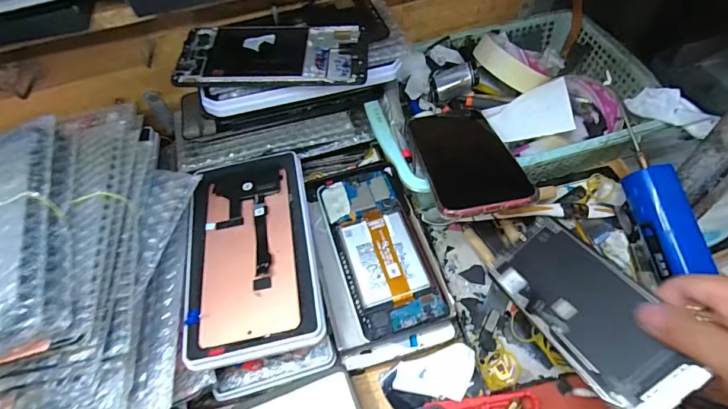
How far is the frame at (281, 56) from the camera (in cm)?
33.6
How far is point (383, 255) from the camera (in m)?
0.369
